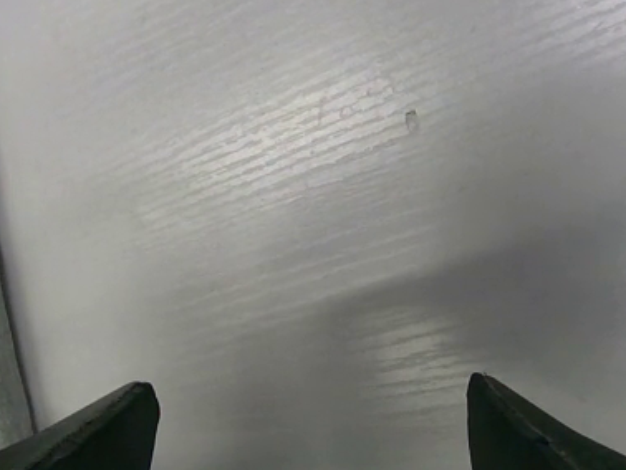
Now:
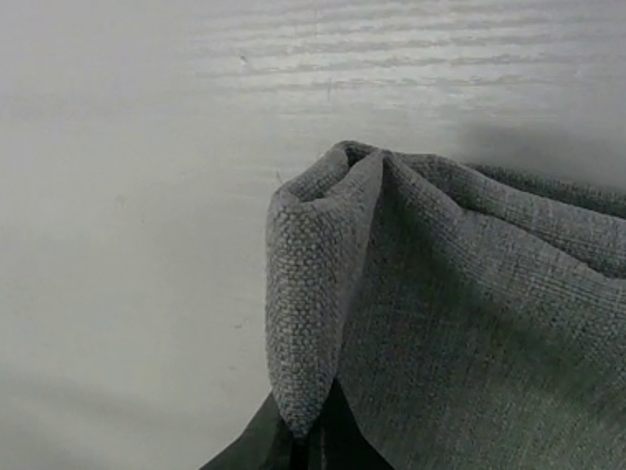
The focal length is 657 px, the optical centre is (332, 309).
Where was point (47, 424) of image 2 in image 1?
out of view
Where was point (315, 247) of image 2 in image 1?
out of view
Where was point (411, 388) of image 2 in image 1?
out of view
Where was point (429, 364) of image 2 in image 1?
out of view
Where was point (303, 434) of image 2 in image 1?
on the gripper
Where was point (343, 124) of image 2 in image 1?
out of view
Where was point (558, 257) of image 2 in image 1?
out of view
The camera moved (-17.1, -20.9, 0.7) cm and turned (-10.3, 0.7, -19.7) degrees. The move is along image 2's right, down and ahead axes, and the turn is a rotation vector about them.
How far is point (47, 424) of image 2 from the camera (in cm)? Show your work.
Same point in image 1: out of view, so can't triangulate
Estimated depth ≈ 27.6 cm
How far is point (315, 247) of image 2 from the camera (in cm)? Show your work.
Same point in image 1: out of view, so can't triangulate
Estimated depth ≈ 12.2 cm
